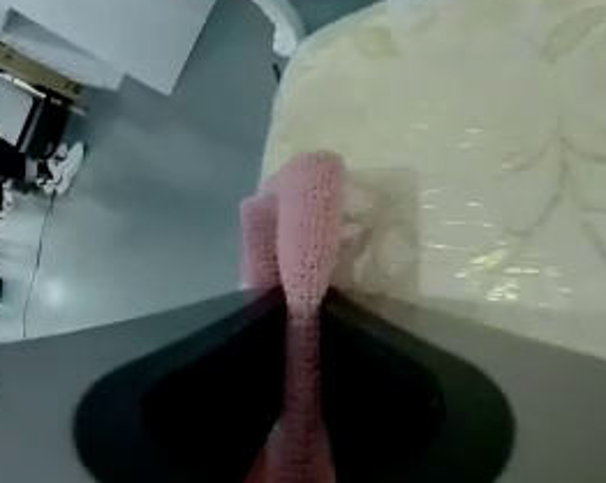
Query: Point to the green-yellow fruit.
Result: no green-yellow fruit visible
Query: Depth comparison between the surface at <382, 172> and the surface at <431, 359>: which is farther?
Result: surface at <382, 172>
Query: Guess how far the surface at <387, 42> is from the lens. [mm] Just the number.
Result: 115
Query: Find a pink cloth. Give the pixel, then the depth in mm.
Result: <299, 199>, 106 mm
